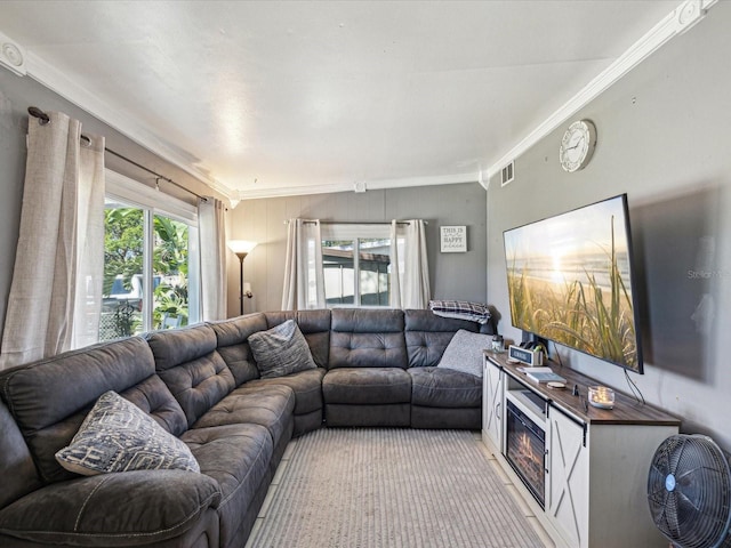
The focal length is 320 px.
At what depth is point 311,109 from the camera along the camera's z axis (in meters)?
2.17

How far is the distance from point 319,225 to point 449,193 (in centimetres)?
163

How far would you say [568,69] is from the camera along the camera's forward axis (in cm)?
181

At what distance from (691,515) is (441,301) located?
2597 mm

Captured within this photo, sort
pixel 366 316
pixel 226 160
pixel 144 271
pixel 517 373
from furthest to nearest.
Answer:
pixel 366 316, pixel 226 160, pixel 144 271, pixel 517 373

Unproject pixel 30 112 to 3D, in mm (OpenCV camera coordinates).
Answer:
(-1649, -795, 1598)

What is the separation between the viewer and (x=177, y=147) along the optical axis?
2.75 meters

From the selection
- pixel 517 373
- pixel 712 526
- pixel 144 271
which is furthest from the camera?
pixel 144 271

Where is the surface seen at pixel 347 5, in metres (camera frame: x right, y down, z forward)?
(-0.07, -1.10, 1.33)

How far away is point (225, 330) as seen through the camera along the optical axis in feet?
9.48

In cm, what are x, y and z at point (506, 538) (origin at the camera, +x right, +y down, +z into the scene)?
(74, 138, 169)

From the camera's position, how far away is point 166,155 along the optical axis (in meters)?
2.75

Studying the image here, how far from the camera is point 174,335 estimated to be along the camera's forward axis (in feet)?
7.31

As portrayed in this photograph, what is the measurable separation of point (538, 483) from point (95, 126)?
135 inches

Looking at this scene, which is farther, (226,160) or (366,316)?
(366,316)

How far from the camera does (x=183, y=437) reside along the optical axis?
187 cm

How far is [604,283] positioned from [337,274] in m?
2.93

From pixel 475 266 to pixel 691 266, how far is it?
2.52 m

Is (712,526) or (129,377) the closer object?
(712,526)

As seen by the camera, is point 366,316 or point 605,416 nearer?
point 605,416

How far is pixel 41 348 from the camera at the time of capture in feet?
5.24

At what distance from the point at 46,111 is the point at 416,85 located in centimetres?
201

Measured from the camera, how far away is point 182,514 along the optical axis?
3.51 ft
